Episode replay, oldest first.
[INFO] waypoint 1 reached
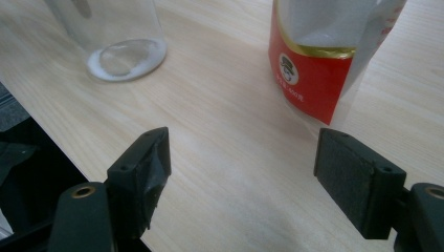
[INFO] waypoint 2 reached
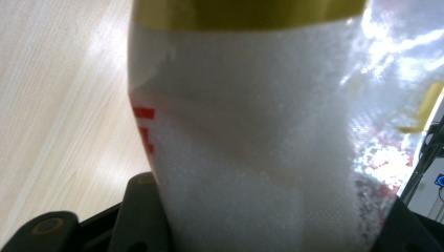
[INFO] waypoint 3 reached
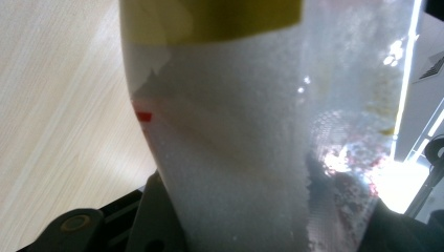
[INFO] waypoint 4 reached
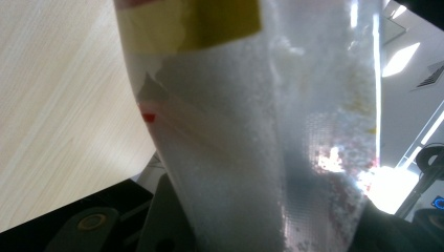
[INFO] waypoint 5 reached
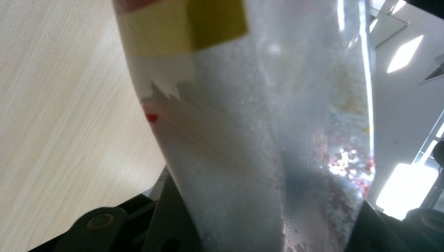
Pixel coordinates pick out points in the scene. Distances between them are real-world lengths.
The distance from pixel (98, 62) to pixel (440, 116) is 269.8 centimeters.
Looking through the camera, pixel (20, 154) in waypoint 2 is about 19.0 centimeters away.
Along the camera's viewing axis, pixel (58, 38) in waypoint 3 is 18.3 centimeters out.
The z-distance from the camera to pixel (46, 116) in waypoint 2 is 19.6 centimeters.
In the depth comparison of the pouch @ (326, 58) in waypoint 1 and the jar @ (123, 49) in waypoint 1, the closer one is the pouch.
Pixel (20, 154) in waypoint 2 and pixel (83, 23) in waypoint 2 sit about 12.1 centimeters from each other.
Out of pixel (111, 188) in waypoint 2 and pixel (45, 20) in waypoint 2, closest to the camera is pixel (45, 20) in waypoint 2.
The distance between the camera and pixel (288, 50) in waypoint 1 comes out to 13.9 centimeters.
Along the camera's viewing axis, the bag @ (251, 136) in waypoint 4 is 6.8 centimeters out.
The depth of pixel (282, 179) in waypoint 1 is 14.6 centimeters.
